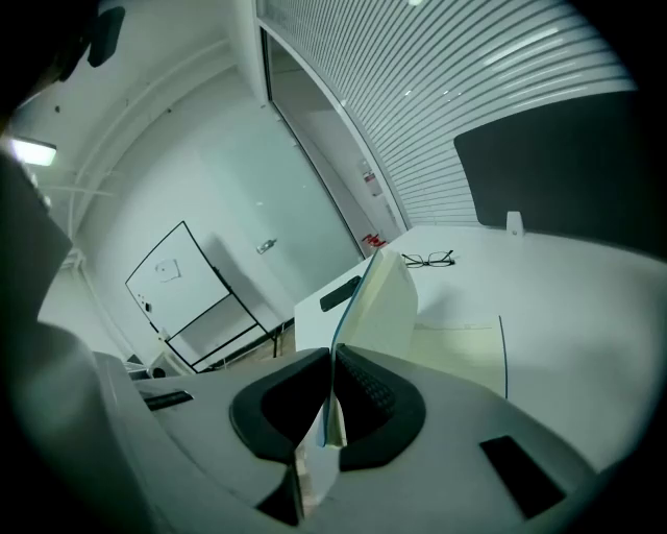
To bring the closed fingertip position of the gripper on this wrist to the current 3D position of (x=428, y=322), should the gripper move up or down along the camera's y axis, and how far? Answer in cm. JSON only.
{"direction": "down", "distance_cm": 4.1}

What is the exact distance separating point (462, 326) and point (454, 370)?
7.0 cm

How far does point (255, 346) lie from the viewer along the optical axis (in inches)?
73.97

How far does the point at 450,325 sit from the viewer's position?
201 millimetres

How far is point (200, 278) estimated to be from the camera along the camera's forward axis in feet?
4.270

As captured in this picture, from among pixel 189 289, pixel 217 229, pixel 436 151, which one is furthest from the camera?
pixel 217 229

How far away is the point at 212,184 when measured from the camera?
1.371 meters

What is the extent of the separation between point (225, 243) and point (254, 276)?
0.506 m

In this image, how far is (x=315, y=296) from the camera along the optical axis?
552 mm

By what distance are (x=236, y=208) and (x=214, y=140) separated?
2.552ft

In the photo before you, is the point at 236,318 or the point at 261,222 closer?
the point at 261,222

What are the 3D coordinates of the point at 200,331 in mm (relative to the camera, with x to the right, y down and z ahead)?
(-1725, 847, 1594)

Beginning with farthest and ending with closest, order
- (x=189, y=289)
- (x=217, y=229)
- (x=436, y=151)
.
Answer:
(x=217, y=229)
(x=189, y=289)
(x=436, y=151)

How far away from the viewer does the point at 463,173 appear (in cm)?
33.3

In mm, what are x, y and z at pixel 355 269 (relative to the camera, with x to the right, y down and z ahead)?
(80, 14, 571)

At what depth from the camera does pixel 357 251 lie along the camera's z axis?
171.5 centimetres

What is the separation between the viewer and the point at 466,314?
0.198 metres

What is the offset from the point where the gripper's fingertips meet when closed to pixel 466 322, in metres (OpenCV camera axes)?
(0.205, 0.033, 0.082)

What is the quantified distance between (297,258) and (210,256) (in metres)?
1.054

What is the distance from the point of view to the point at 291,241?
1.511 m

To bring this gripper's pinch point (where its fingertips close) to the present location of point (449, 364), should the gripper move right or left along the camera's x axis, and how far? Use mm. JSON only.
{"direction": "right", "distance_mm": 155}

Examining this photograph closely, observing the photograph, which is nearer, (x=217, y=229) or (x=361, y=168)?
(x=217, y=229)

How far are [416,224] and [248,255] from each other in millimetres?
1668

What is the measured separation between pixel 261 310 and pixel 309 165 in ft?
5.683

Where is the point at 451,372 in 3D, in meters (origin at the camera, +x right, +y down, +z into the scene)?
(0.146, 0.133, 0.146)

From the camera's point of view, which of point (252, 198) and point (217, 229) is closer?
point (252, 198)

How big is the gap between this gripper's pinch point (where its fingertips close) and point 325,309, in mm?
329
